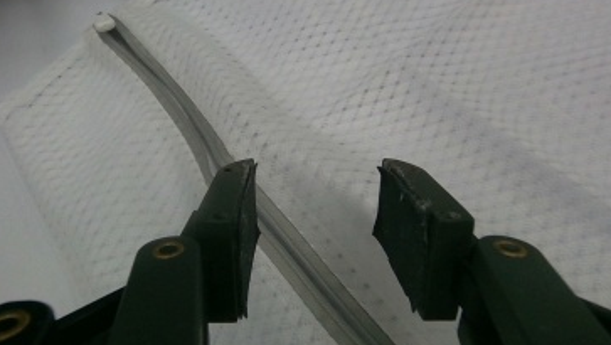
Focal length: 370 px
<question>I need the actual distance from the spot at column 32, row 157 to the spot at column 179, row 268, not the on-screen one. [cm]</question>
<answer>Roughly 17.2 cm.</answer>
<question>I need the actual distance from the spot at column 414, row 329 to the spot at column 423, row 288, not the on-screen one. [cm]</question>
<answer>Roughly 4.9 cm.</answer>
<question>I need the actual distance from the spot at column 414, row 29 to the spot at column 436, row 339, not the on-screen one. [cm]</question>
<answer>Roughly 14.4 cm.</answer>
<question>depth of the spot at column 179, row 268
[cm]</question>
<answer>Roughly 6.3 cm from the viewpoint.</answer>
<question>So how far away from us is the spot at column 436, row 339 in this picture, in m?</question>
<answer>Somewhere near 0.113 m.</answer>
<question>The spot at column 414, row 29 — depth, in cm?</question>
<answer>The depth is 18.6 cm.</answer>
